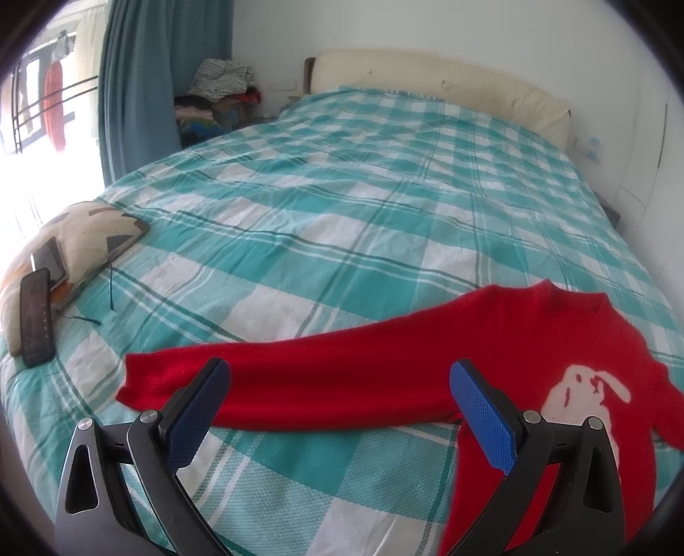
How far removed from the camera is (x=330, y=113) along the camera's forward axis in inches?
45.46

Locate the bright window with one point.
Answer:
(30,107)

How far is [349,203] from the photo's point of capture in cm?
44.8

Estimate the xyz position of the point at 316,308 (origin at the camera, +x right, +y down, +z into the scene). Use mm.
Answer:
(-23, 26, 279)

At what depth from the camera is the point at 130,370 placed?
0.668ft

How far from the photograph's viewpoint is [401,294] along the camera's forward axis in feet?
0.956

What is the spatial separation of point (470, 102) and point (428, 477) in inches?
62.36

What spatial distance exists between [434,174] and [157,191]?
0.731 metres

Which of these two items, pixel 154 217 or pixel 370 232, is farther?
pixel 154 217

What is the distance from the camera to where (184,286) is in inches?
11.62

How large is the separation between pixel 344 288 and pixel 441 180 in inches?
19.56

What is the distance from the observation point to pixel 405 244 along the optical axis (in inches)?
14.07

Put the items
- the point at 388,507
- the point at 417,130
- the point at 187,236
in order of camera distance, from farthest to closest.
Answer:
the point at 417,130 → the point at 187,236 → the point at 388,507

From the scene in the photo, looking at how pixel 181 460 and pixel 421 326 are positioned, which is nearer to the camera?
pixel 181 460

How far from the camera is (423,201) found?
48.2cm

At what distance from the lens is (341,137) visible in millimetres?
905

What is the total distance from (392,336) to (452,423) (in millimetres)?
102

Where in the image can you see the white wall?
(428, 30)

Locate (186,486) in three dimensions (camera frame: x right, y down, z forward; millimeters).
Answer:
(-120, 160, 135)
